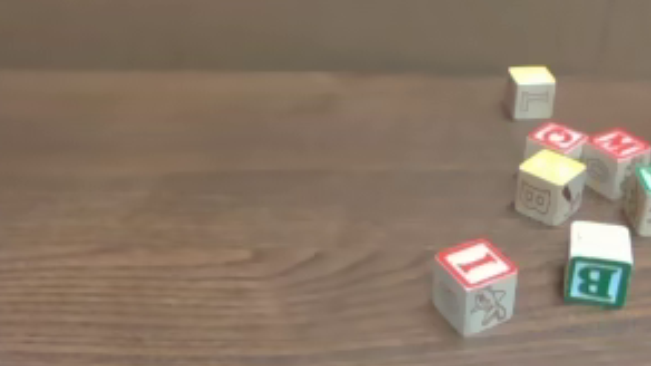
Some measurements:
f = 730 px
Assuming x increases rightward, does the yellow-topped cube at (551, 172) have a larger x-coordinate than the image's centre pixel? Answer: Yes
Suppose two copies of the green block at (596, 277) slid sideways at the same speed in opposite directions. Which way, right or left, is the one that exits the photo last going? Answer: Left
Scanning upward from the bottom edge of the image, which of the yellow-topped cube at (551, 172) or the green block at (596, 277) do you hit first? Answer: The green block
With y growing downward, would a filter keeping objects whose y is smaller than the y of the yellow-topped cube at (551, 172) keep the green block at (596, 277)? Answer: No
